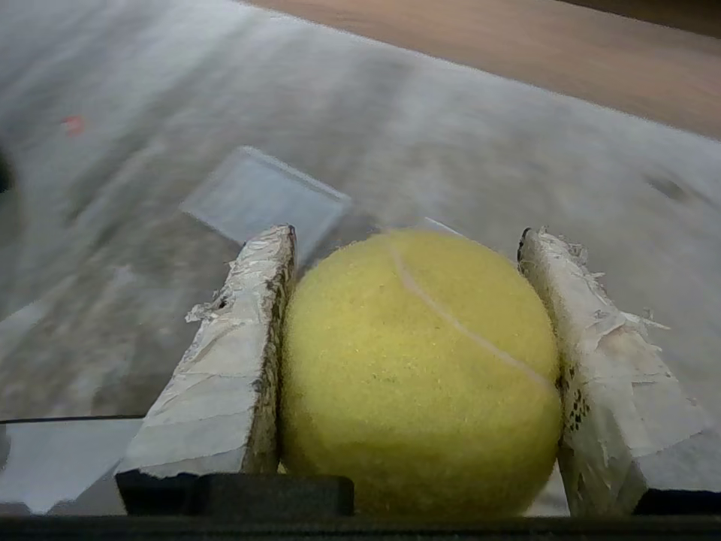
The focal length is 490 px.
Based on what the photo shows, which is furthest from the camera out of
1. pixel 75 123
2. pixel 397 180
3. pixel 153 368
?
pixel 75 123

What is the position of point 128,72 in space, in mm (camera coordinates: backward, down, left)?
(-1078, -441, 516)

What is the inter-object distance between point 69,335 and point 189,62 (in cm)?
64.2

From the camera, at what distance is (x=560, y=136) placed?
34.90 inches

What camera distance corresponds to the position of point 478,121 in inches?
36.24

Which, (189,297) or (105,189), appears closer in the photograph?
(189,297)

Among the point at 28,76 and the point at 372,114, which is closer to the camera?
the point at 372,114

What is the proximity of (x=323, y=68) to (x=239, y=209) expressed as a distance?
0.382 metres

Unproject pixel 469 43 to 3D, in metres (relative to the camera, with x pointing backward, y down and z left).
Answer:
(-1.026, -0.484, -0.233)

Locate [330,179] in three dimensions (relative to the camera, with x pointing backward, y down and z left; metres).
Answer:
(-0.885, -0.166, 0.056)

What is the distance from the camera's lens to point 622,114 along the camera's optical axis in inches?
35.36

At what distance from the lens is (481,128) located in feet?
2.987

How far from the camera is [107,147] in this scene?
979 millimetres

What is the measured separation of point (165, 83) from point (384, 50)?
48.0 cm

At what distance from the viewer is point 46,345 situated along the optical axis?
78.9 centimetres

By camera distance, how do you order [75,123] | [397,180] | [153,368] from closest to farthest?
[153,368] → [397,180] → [75,123]

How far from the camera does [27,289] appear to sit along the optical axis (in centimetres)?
84.1

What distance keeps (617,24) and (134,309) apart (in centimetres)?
111.9

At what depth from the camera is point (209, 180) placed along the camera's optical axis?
91.2cm

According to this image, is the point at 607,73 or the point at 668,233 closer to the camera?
the point at 668,233

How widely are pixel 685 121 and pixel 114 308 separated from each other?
1.074 metres

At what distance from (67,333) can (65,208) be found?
26.2cm

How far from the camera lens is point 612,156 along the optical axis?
2.811 ft
